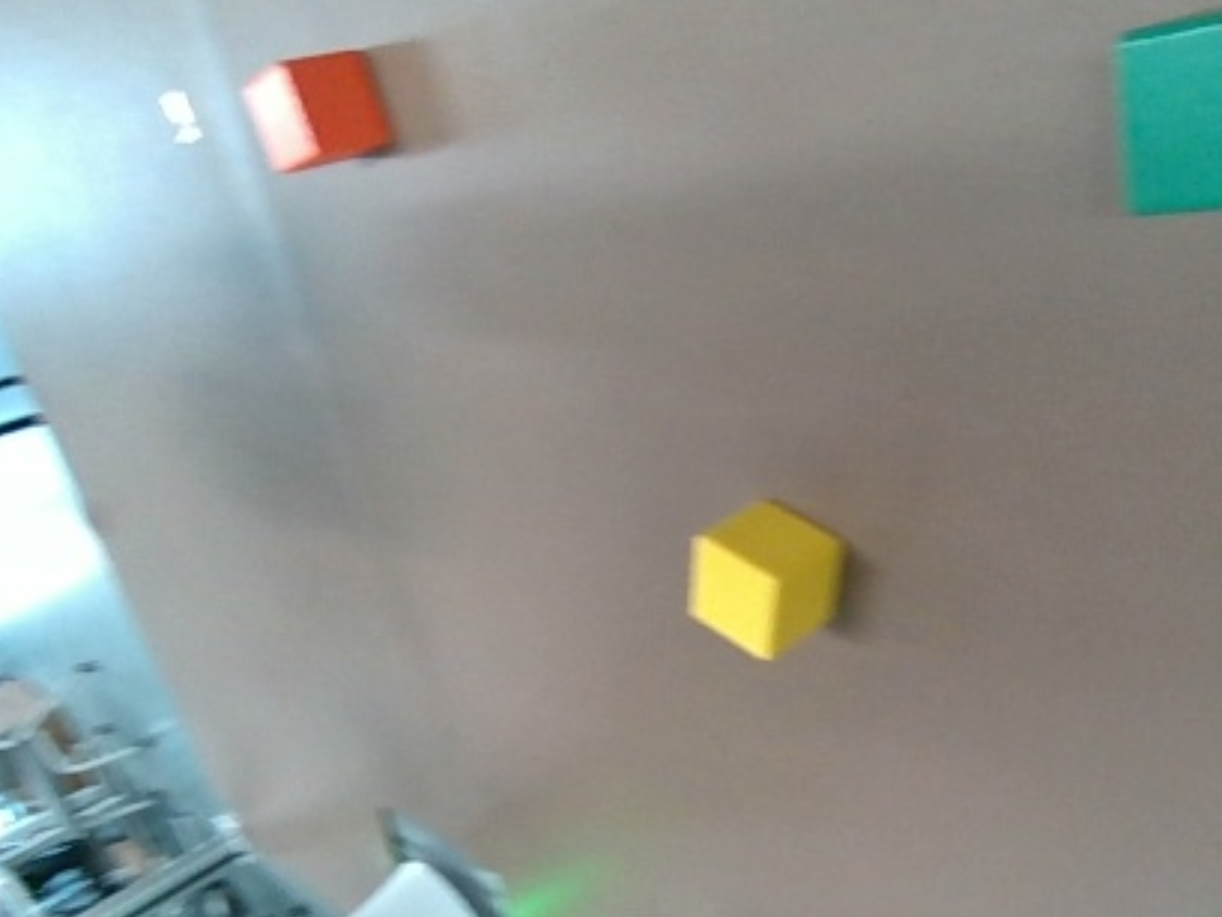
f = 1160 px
Please work out how wide the red block at pixel (318, 112) is. (in centimetres) Format: JSON
=> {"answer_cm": 6.9}
depth of the red block at pixel (318, 112)
(in centimetres) Format: JSON
=> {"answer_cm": 61.7}
